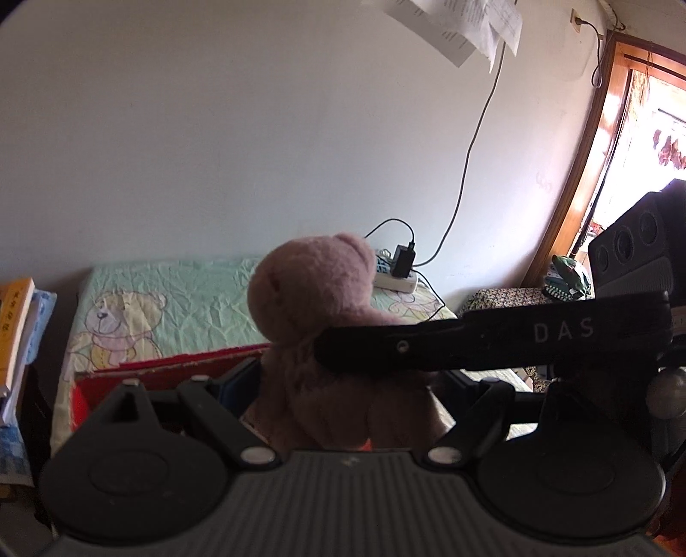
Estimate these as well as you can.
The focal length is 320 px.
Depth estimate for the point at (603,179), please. About 1.245 m.
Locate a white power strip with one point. (396,282)
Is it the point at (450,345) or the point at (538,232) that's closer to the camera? The point at (450,345).
